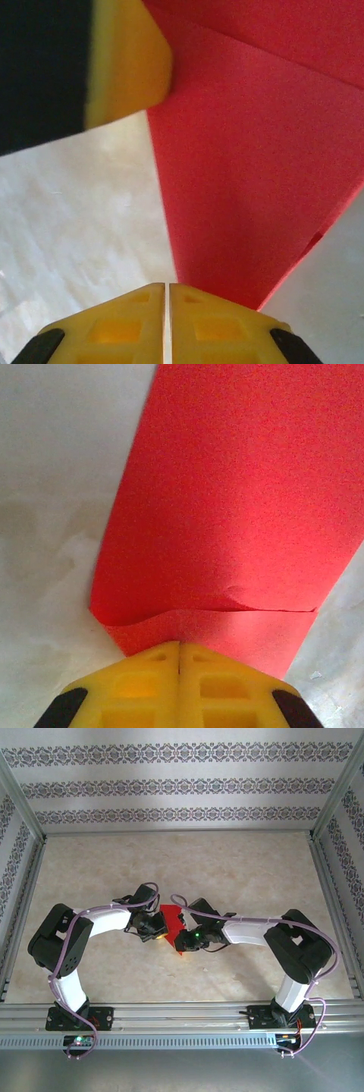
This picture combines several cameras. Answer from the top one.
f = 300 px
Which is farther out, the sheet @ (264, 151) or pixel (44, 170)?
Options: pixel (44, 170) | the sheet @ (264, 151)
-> pixel (44, 170)
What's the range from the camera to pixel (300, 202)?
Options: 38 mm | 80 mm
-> 80 mm
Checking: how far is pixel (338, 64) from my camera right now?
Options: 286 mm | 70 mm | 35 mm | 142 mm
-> 70 mm
